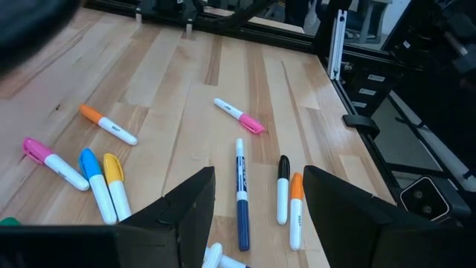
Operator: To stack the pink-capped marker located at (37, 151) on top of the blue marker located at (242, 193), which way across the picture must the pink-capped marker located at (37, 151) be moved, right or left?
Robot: right
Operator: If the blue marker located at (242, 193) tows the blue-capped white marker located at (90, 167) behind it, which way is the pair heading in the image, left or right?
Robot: right
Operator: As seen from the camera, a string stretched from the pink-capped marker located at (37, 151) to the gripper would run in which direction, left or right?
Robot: right
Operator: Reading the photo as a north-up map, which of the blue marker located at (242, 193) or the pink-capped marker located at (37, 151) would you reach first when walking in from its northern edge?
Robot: the pink-capped marker
